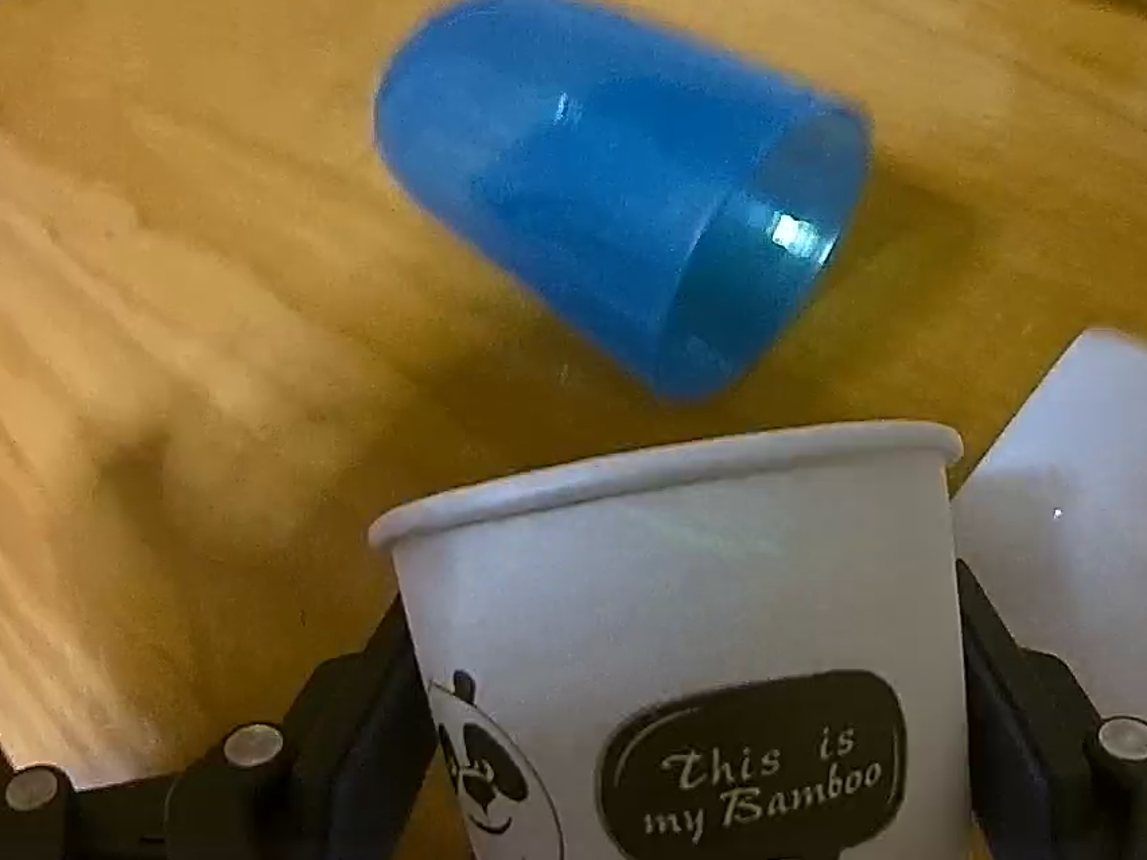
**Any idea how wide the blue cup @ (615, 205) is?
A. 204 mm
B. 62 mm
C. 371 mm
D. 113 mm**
B

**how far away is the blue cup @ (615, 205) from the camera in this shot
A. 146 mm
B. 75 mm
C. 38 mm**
A

